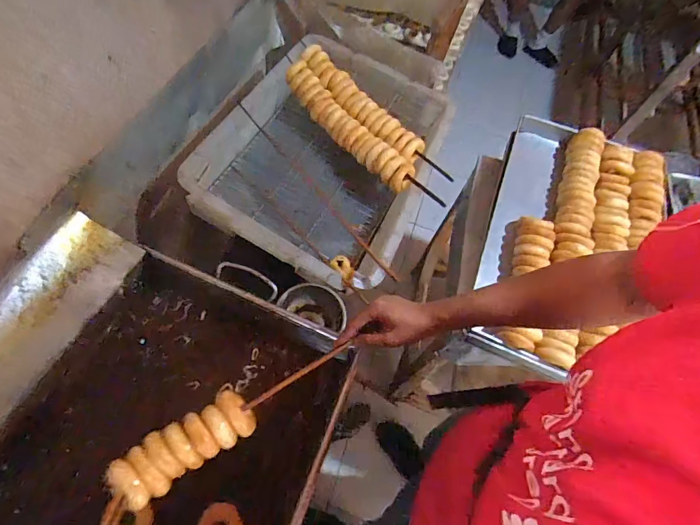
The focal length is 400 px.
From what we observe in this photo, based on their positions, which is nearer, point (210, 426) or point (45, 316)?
point (210, 426)

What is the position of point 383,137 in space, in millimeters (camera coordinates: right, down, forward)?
(75, -300, 953)

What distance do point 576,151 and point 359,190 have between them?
1.830 feet

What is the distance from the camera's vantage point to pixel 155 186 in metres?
0.86

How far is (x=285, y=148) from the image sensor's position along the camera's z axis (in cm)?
99.8

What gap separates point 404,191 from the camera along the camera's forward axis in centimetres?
98.4

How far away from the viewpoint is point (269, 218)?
930 mm

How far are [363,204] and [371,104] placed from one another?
0.25m

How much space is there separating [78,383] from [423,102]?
1.05 m

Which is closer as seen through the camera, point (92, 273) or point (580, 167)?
point (92, 273)

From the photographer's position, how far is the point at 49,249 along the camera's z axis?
0.65 meters

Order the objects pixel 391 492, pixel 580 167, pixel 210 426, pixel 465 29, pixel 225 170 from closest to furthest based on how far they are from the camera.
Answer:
pixel 210 426
pixel 225 170
pixel 580 167
pixel 391 492
pixel 465 29

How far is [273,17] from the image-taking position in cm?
112.5

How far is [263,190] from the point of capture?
37.76 inches

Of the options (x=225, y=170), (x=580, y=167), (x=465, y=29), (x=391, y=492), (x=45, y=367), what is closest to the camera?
(x=45, y=367)

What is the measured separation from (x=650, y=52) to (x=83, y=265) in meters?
2.67

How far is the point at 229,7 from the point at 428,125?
0.66 metres

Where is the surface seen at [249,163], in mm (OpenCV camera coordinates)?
(-256, -249, 964)

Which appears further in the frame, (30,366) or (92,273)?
(92,273)

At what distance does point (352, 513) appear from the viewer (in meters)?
1.32

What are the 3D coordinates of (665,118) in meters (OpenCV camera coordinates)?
(1.375, -0.649, 1.917)

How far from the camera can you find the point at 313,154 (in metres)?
1.02

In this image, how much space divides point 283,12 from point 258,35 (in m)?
0.10
